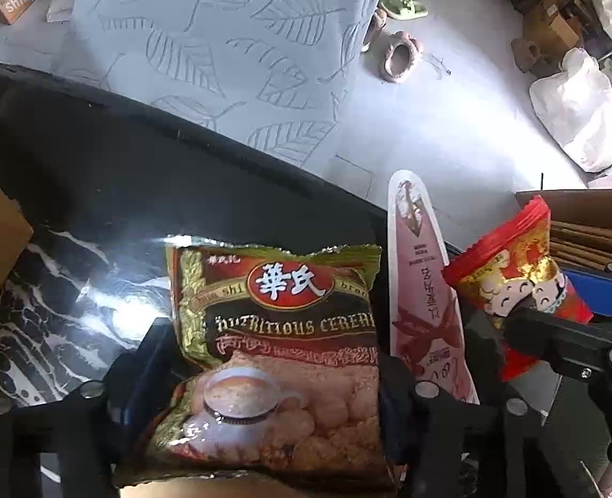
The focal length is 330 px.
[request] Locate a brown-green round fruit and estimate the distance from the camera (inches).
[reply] not in this picture
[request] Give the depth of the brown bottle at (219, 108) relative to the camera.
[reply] brown bottle not visible
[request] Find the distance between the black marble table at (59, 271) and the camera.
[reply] about 4.3 in
